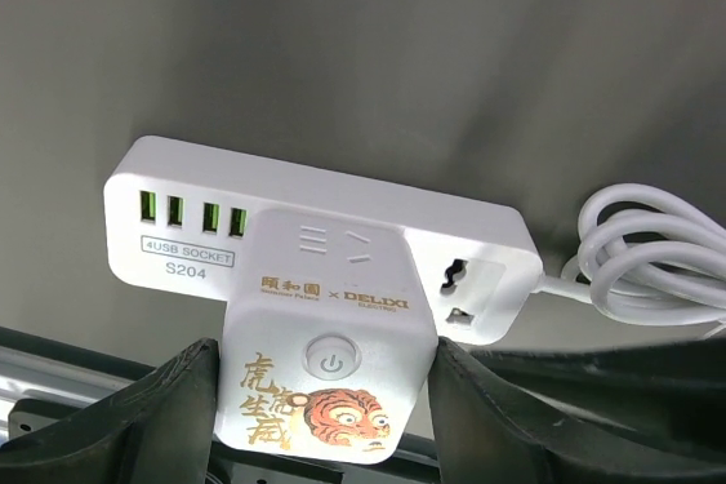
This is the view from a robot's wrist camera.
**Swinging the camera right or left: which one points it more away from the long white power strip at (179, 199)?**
right

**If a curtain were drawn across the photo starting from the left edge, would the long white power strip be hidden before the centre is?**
yes

